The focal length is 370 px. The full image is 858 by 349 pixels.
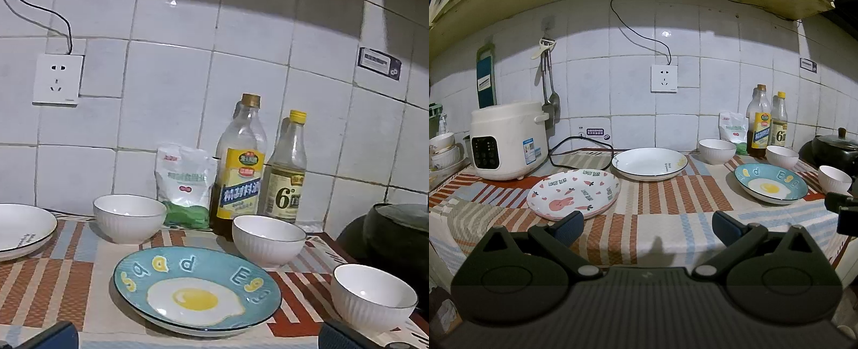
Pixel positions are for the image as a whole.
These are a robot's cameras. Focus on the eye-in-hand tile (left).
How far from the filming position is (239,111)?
68.6 centimetres

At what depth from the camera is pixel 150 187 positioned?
706 mm

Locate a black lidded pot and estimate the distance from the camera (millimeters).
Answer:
[427,244], 557 millimeters

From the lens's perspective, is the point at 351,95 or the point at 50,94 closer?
the point at 50,94

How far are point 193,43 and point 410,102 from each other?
510 millimetres

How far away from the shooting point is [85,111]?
650 mm

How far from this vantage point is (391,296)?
17.64 inches

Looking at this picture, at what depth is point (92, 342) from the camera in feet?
1.053

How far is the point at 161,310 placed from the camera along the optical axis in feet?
1.285

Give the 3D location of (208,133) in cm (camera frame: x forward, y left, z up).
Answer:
(70.7, 1.1, 7.8)

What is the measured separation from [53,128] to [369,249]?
63.9cm

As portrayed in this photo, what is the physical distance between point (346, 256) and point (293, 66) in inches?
15.14

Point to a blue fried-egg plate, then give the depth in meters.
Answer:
(198, 291), 0.448 meters

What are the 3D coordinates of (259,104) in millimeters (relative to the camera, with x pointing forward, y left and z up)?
(715, -89, 138)

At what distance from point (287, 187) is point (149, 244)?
277mm

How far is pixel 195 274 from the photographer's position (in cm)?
49.1

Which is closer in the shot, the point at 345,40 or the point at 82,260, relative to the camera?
the point at 82,260

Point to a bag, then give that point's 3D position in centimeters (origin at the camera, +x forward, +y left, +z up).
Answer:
(185, 186), at (68.3, 5.2, -2.2)

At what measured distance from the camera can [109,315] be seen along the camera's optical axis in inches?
14.73
